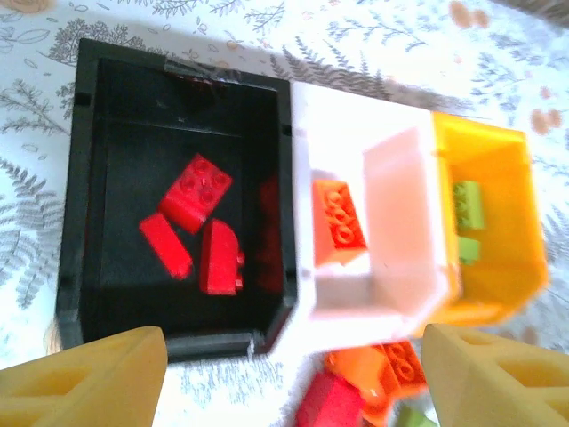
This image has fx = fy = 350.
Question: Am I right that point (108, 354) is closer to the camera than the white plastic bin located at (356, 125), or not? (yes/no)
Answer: Yes.

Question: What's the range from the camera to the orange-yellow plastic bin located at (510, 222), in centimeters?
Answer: Approx. 32 cm.

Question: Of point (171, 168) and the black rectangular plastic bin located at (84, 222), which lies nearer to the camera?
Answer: The black rectangular plastic bin located at (84, 222).

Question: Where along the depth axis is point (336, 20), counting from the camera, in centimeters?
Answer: Approx. 35 cm.

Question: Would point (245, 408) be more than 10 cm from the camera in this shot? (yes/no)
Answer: Yes.

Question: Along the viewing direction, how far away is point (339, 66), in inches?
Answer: Approx. 13 in.

